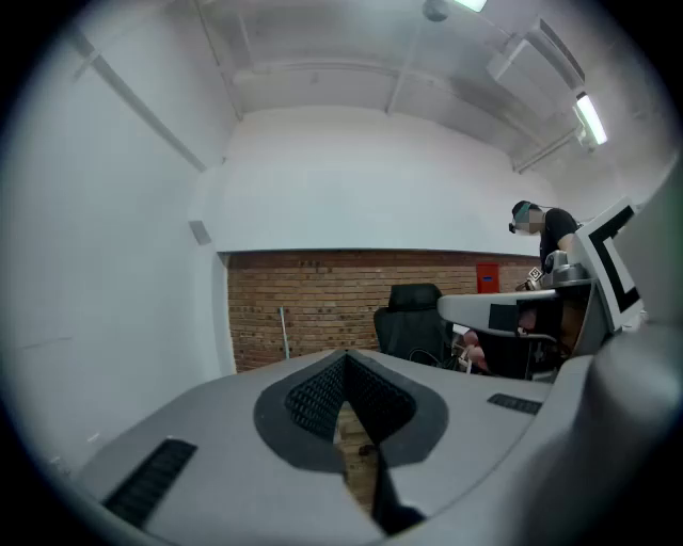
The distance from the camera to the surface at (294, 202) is 1.23 meters.
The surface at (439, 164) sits 1.35 meters from the camera.
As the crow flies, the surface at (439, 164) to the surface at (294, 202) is 1.51 meters.
